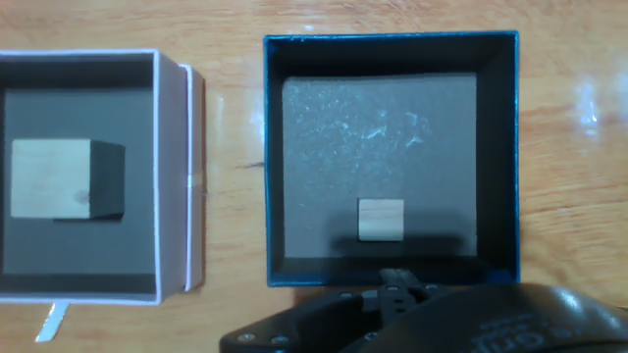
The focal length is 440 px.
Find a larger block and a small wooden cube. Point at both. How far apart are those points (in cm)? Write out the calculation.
Larger block: at (65, 176), depth ≈ 27.7 cm
Small wooden cube: at (379, 220), depth ≈ 29.5 cm
Offset in the image plane ≈ 20.0 cm
Depth offset = 29.5 - 27.7 = 1.8 cm
Distance = √(offset in the image plane² + depth offset²) = √(20.0² + 1.8²) = 20.1 cm
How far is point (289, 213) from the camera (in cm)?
32.8
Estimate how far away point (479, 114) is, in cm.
31.6
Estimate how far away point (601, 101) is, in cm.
33.3
